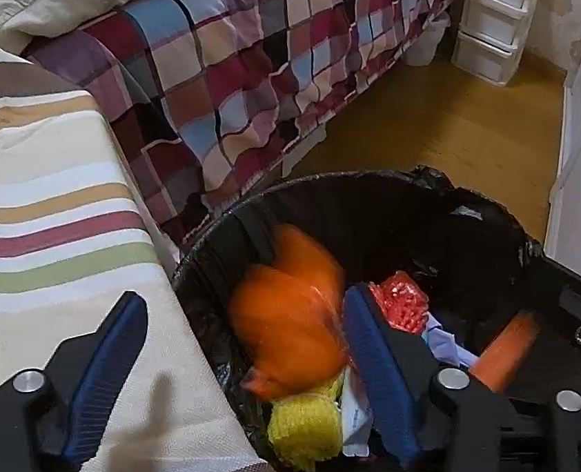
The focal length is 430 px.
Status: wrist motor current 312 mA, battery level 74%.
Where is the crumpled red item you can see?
In the black bag
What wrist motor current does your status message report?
The wrist motor current is 312 mA.
Tell me the distance from the viewpoint to the point at 340,161. [centimeters] Use a full sentence.
The camera is separated from the point at 340,161 by 116.1 cm.
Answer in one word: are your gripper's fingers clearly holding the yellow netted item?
No
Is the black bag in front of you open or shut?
The black bag is open.
Depth of the point at 31,243 from the viewer, in centimeters? Use a full sentence.
The camera is separated from the point at 31,243 by 15.9 cm.
Order the point at 543,92 and the black bag seen at 479,210 by distance to the camera: which is closest? Use a full sentence.
Comparing the point at 543,92 and the black bag seen at 479,210, the smaller distance from the camera belongs to the black bag seen at 479,210.
What's the z-distance of the spot seen at 238,17 from the camera, in centimeters? Use a full sentence.
Measured from the camera, the spot seen at 238,17 is 49.8 cm away.
